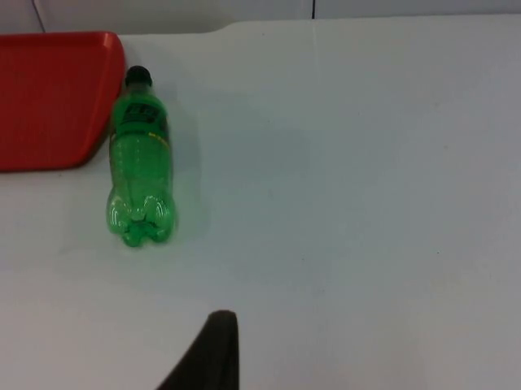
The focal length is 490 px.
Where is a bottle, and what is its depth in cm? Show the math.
Location: (140, 205)
Edges: (110, 156), (170, 156)
Span in the image = 170 - 110 = 60 px
Physical span ~ 5.8 cm
Depth = focal length * physical span / span in the image = 490 * 5.8 / 60 = 47.4 cm
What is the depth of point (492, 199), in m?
0.51
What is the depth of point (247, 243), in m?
0.47
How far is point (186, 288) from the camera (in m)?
0.44
